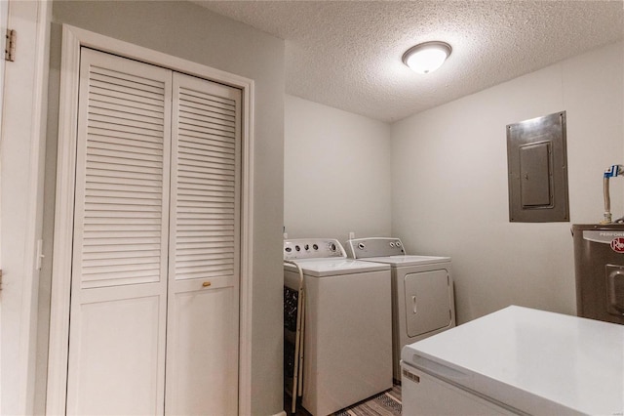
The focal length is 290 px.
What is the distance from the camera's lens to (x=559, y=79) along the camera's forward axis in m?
2.24

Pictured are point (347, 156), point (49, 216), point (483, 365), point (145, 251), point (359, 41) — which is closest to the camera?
point (483, 365)

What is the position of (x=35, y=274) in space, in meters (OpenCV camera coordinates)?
(-1.11, 0.27, 1.18)

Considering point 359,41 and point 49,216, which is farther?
point 359,41

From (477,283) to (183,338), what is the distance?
2.46 metres

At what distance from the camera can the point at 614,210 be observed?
6.45ft

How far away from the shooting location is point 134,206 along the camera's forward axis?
59.1 inches

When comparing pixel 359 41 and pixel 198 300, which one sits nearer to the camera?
pixel 198 300

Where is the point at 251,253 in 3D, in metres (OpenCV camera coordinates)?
(-0.37, 0.27, 1.78)

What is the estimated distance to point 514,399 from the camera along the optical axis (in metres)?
0.70

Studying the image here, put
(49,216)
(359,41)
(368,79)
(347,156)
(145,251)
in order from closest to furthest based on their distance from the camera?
(49,216) → (145,251) → (359,41) → (368,79) → (347,156)

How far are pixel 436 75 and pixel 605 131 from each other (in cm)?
121

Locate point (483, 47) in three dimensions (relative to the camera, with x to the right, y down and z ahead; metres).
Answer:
(1.18, -1.11, 2.03)

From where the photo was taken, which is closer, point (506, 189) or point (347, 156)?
point (506, 189)

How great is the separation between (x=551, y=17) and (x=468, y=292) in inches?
85.0

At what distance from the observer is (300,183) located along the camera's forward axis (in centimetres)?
285

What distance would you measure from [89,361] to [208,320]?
1.78 feet

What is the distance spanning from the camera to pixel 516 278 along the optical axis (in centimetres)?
245

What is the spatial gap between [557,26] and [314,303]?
2307mm

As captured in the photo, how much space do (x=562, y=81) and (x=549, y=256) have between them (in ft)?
4.37

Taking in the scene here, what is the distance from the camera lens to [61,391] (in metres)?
1.27

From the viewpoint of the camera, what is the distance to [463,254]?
280cm

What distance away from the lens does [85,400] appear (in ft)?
4.39
